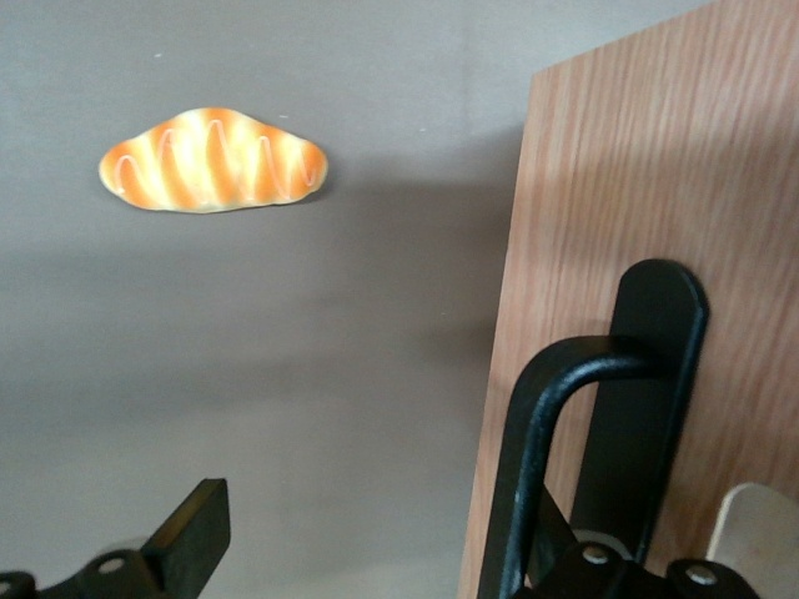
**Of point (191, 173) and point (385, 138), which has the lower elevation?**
point (385, 138)

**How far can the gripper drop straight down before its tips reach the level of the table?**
approximately 21.4 cm

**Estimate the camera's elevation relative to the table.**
approximately 35.6 cm

